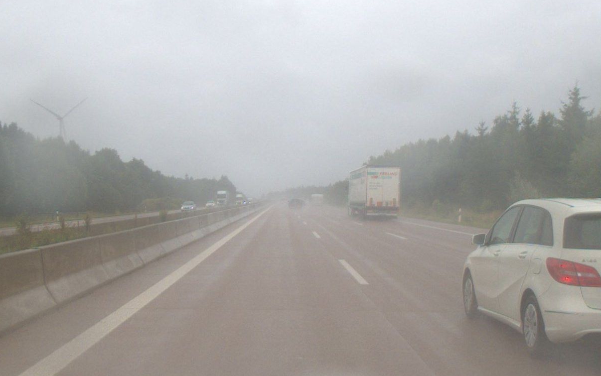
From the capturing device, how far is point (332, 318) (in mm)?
10325

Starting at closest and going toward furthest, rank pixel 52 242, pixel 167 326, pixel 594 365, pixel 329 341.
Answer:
pixel 594 365 < pixel 329 341 < pixel 167 326 < pixel 52 242

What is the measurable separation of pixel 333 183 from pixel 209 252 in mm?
37509

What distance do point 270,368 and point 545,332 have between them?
8.56 feet

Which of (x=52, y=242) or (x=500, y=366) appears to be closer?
(x=500, y=366)

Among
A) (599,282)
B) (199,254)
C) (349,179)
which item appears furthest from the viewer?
(349,179)

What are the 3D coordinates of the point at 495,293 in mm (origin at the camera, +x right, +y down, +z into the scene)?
(2340, 1206, 9699)

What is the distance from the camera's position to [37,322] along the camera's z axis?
9.66 metres

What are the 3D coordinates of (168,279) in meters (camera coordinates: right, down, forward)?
(-2.45, 1.62, 14.99)

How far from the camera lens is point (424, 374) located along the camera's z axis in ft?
23.0

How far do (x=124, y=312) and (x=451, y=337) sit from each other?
4293 millimetres

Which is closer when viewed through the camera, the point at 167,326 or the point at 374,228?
the point at 167,326

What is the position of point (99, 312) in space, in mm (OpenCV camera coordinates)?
(-2602, 1542, 10441)

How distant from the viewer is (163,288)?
44.7 ft

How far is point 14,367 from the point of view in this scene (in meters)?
7.25

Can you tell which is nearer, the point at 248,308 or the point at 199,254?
the point at 248,308

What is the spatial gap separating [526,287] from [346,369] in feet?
7.65

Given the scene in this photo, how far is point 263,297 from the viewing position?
12220 mm

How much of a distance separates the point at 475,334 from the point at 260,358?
2.73 m

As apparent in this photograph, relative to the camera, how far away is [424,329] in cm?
979

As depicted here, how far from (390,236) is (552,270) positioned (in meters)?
52.6

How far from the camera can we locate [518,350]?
26.9ft

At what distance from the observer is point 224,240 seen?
28.8 metres
